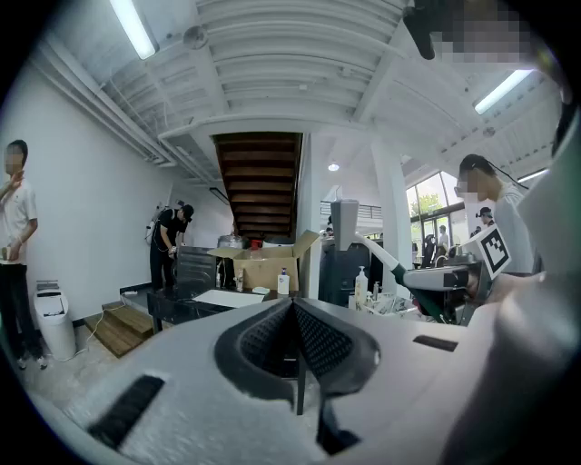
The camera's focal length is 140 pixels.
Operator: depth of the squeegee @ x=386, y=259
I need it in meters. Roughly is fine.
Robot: Approx. 0.2 metres.
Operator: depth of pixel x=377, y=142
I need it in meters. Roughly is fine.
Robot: Approx. 1.5 metres.
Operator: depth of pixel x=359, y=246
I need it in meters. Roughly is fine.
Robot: Approx. 1.5 metres.
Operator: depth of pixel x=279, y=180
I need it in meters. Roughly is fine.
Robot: Approx. 2.4 metres.
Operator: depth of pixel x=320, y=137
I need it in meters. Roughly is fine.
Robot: Approx. 1.6 metres.
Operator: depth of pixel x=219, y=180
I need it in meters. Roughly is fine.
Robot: Approx. 2.9 metres.
